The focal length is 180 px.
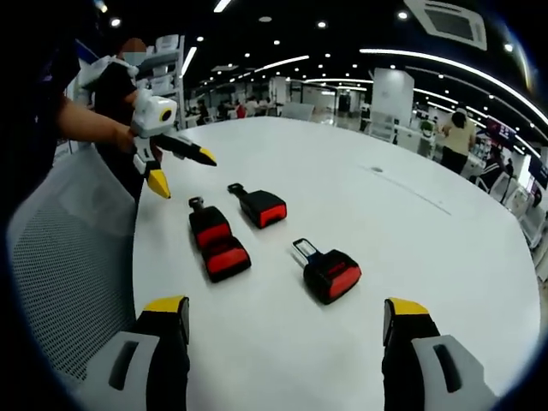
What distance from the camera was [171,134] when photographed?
28.5 centimetres

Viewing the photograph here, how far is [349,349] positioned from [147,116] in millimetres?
408

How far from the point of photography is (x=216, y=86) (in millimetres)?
5068

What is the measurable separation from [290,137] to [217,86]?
20.986ft

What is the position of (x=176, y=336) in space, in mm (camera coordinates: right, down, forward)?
(-49, 59, 61)

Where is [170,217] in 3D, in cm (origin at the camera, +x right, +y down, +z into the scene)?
(-20.0, 0.9, 29.1)

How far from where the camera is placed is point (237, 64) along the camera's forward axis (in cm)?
473.0

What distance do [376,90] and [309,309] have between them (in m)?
5.624

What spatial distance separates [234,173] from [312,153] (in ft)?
0.921

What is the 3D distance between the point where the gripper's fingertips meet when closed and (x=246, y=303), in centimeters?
6.8

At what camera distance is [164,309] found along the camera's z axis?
0.252ft

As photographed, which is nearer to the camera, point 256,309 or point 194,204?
point 256,309

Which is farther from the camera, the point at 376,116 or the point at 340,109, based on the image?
the point at 340,109

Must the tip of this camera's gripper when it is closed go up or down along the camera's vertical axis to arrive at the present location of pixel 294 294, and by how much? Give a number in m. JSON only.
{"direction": "down", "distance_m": 0.027}

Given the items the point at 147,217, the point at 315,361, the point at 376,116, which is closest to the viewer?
the point at 315,361

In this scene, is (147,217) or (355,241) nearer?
(355,241)

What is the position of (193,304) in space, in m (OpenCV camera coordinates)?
(-0.094, 0.100, 0.163)

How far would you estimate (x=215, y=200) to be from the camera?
1.097ft

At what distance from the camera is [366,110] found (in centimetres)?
418.0

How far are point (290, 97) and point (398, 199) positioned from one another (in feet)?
20.270

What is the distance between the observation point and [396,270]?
19.6 centimetres

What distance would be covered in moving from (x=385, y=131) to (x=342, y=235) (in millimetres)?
2805

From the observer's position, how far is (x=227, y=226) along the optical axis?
229 mm

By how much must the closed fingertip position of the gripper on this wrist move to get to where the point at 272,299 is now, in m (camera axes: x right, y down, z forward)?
(-0.012, 0.030, 0.050)

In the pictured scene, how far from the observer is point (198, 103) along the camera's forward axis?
15.389 feet

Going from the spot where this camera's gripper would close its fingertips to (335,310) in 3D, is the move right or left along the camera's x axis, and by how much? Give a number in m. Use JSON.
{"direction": "right", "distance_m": 0.053}

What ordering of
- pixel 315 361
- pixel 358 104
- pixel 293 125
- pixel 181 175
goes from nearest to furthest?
1. pixel 315 361
2. pixel 181 175
3. pixel 293 125
4. pixel 358 104
